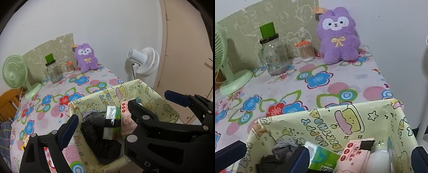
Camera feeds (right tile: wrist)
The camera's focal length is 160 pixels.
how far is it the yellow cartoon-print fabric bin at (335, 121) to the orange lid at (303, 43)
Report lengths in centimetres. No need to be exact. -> 42
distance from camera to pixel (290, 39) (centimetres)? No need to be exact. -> 65
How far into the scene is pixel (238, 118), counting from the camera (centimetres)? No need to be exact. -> 41
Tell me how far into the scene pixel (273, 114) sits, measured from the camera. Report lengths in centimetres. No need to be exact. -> 39
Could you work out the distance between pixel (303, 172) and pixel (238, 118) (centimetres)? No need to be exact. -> 39
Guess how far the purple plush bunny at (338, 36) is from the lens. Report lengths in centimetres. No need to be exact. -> 51
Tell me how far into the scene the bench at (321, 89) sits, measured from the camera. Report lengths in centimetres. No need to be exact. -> 42
